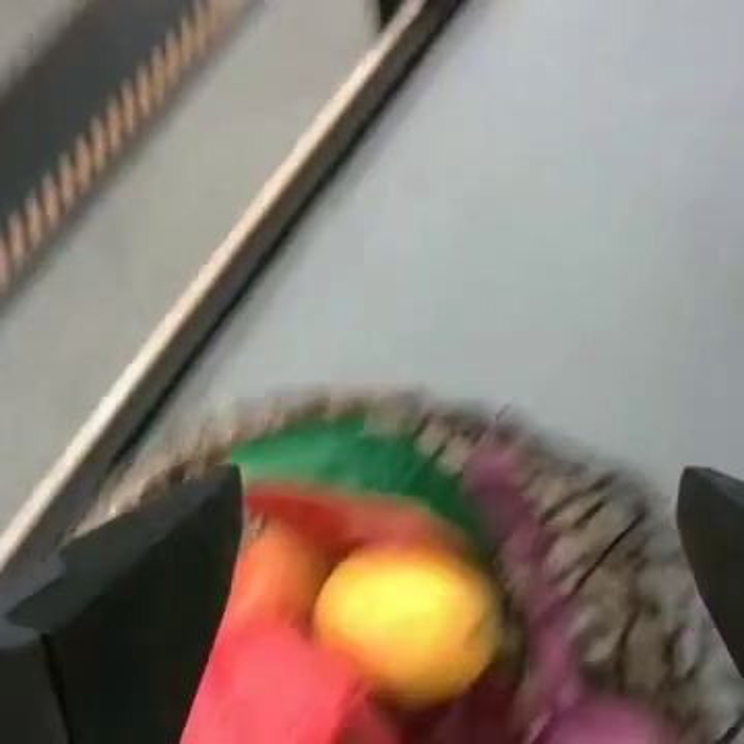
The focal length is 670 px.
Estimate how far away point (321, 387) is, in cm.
39.9
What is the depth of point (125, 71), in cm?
173.0
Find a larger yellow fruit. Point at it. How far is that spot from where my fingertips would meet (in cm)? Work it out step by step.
Where the fingertips would meet: at (464, 495), depth ≈ 11.0 cm
Larger yellow fruit: at (408, 621), depth ≈ 23.4 cm
Forward = object depth - fingertip depth = 23.4 - 11.0 = 12.4 cm
Right of the fingertips ≈ -0.8 cm
Down from the fingertips ≈ 6.6 cm
Total distance = sqrt(forward^2 + right^2 + down^2) = sqrt(12.4^2 + (-0.8)^2 + 6.6^2) = 14.1 cm
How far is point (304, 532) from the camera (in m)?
0.27
